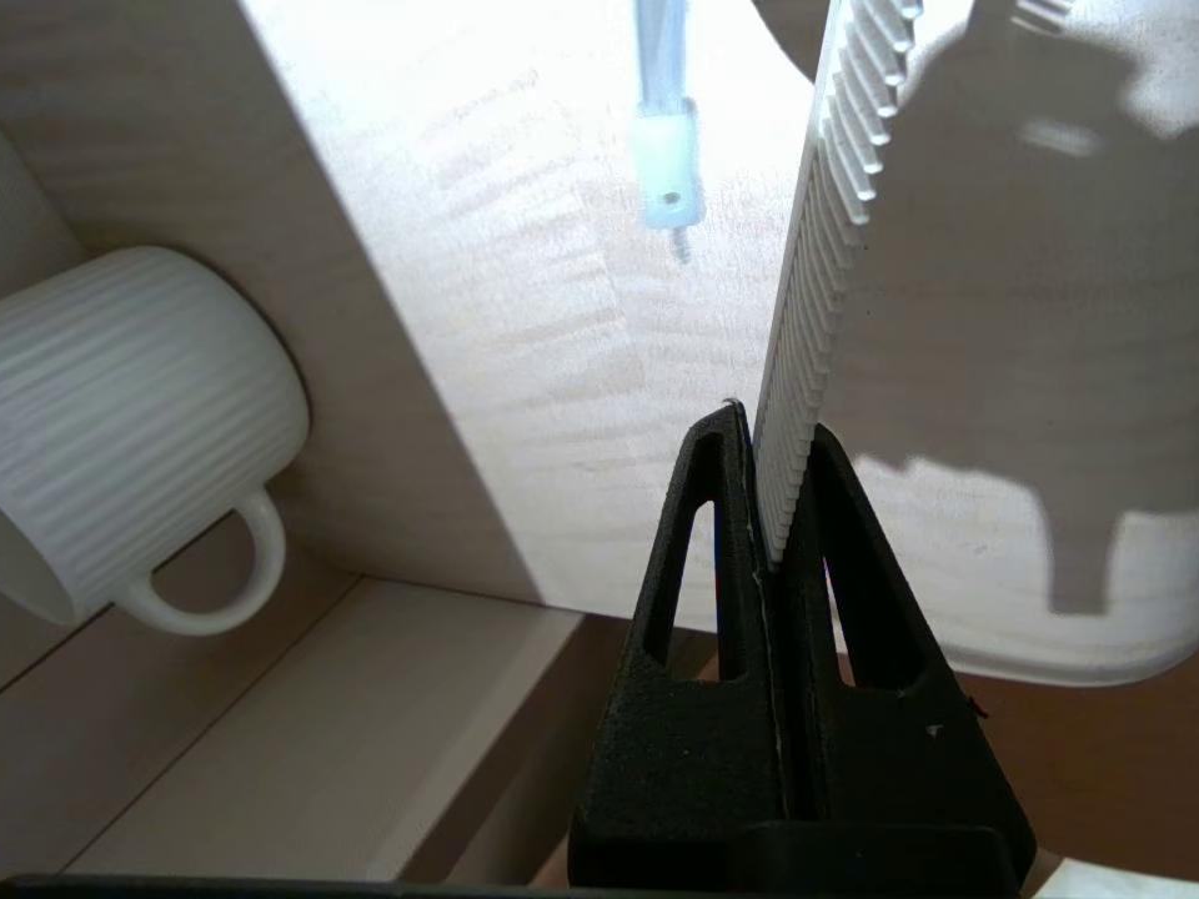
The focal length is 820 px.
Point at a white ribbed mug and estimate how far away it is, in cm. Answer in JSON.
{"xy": [100, 407], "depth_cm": 23.1}
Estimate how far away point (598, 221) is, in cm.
19.0
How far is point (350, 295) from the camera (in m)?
0.244
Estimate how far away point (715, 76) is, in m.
0.159
